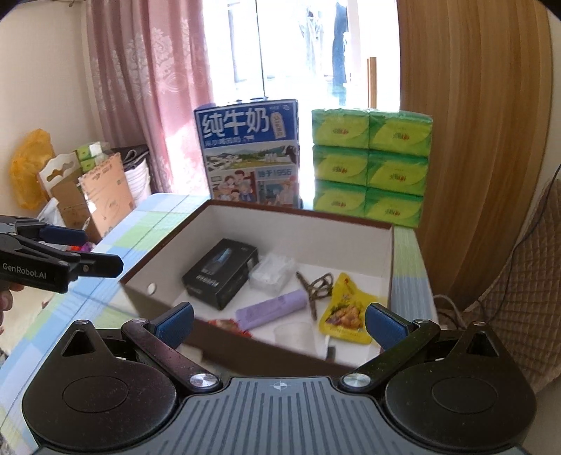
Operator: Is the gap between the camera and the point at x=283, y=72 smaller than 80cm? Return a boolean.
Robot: false
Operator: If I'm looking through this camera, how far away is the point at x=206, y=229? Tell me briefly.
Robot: 50.3cm.
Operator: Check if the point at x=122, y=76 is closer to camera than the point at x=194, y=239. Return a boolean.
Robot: false
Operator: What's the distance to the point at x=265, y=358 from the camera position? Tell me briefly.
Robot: 26.1cm or so.
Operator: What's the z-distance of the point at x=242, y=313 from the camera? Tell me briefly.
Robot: Close to 41.0cm.
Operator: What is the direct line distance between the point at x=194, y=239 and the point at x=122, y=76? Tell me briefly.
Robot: Estimated: 170.4cm.
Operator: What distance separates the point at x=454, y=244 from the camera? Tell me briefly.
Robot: Estimated at 70.3cm.
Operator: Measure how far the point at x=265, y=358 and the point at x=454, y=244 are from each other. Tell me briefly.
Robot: Best guess: 73.0cm.
